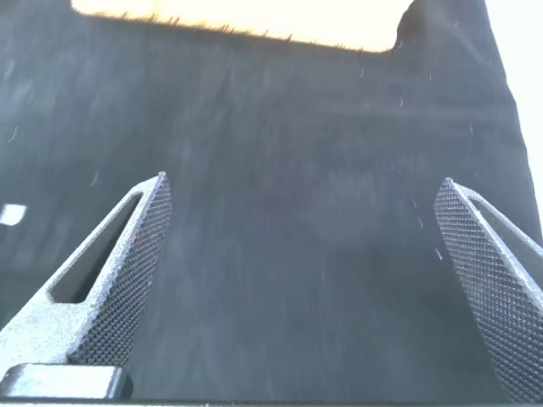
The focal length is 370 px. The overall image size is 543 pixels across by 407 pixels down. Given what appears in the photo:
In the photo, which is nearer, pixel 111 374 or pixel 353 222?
pixel 111 374

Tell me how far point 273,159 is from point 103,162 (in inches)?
6.39

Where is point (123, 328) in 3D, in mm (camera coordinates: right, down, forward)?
(-37, 31, 91)

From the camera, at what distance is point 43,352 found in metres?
0.07

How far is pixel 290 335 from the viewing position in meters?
0.29

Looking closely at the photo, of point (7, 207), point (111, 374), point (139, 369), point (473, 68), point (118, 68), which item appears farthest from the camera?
point (473, 68)

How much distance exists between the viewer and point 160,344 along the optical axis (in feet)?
0.92

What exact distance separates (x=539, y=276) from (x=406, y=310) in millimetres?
232

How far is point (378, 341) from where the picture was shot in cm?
29.2

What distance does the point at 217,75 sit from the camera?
413 mm

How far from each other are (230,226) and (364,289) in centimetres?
12.8

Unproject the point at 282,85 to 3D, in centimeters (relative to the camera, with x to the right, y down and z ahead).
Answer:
(1.2, -13.1, 40.9)

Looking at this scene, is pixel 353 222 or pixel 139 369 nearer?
pixel 139 369

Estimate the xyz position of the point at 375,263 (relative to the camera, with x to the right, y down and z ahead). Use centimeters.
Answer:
(9.1, 5.3, 32.1)

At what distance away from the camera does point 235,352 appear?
282 millimetres

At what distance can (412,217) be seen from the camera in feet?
1.13

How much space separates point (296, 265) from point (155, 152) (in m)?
0.18

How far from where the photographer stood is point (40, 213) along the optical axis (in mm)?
326

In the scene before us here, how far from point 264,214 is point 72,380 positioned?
0.27 metres

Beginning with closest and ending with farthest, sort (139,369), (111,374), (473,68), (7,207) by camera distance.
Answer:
1. (111,374)
2. (139,369)
3. (7,207)
4. (473,68)

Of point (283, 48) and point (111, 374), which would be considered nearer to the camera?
point (111, 374)

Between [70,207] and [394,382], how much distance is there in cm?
30.9

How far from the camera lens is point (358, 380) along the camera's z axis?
10.93 inches
